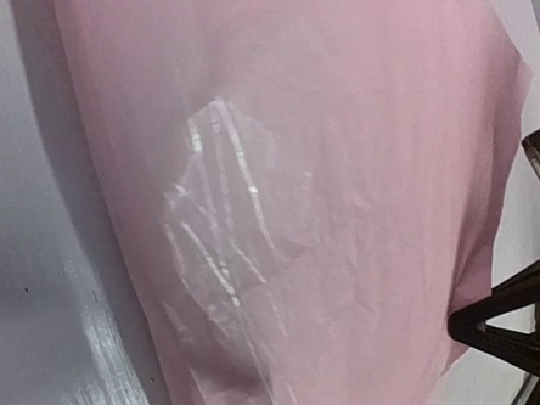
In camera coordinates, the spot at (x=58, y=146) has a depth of 103 mm.
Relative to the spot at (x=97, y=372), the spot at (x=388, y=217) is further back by 87 mm.
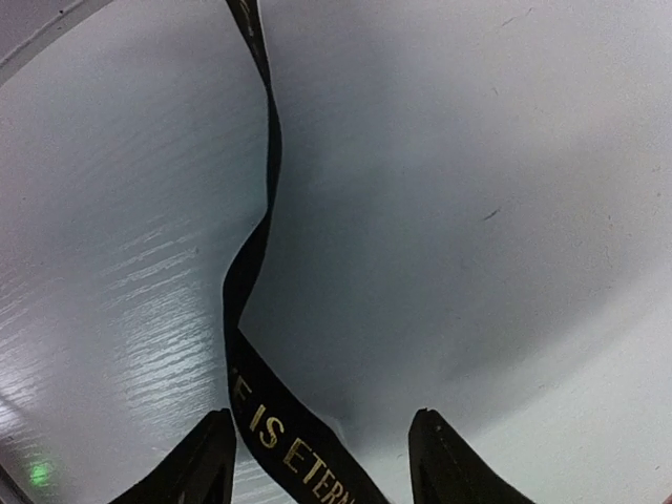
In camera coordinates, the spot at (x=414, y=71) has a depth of 91 mm.
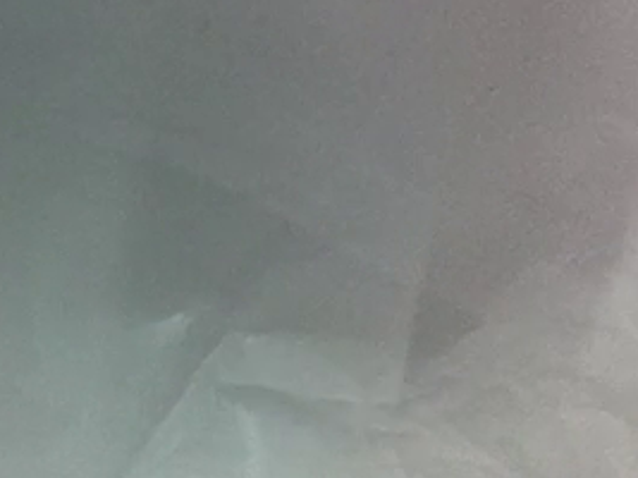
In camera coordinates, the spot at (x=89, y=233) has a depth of 113 mm.
